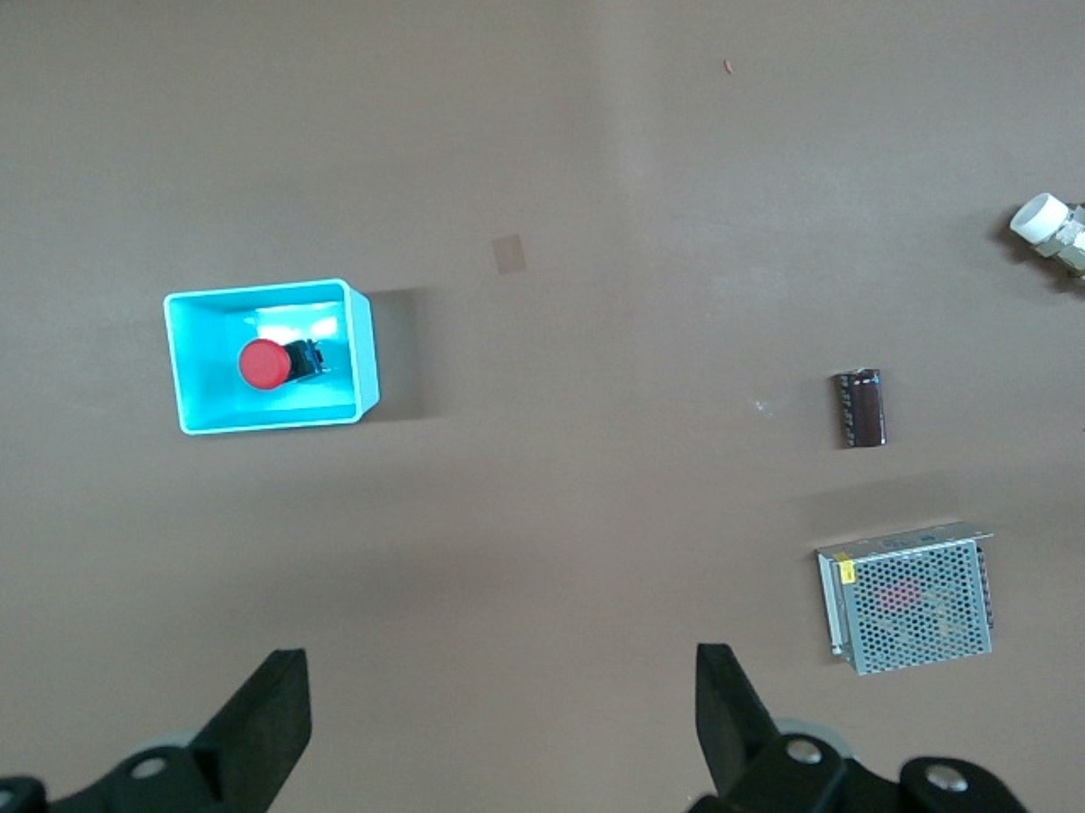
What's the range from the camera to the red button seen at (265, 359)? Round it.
49 cm.
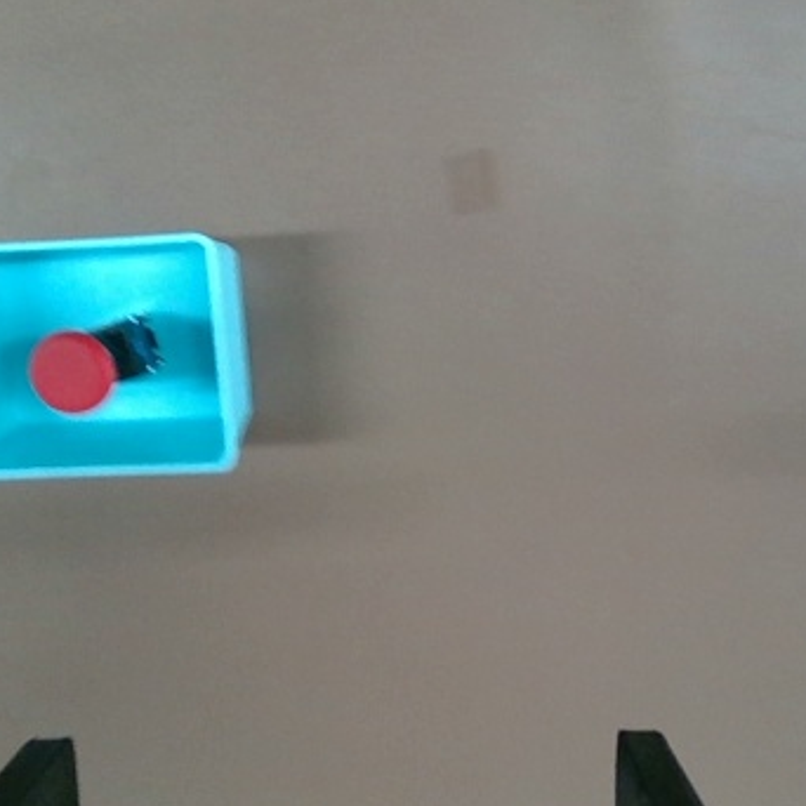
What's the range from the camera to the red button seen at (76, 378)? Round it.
41 cm.
